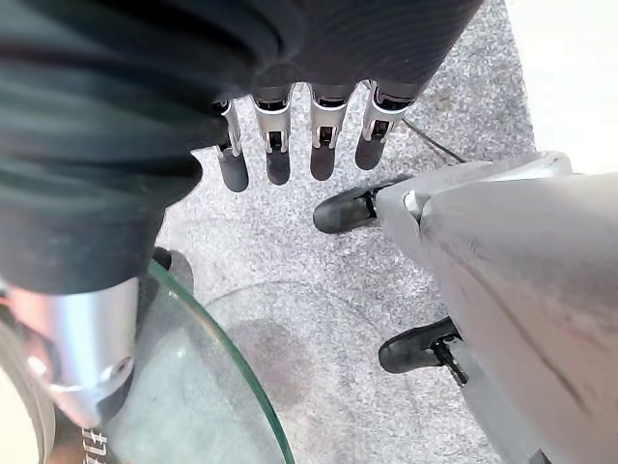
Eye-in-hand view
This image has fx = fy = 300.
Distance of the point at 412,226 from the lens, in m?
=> 0.218 m
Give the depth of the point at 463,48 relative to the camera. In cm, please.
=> 49.3 cm
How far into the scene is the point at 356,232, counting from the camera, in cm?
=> 57.9 cm
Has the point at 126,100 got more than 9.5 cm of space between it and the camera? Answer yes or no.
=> No
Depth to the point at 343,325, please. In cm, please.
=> 61.7 cm
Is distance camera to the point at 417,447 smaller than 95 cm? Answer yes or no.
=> Yes
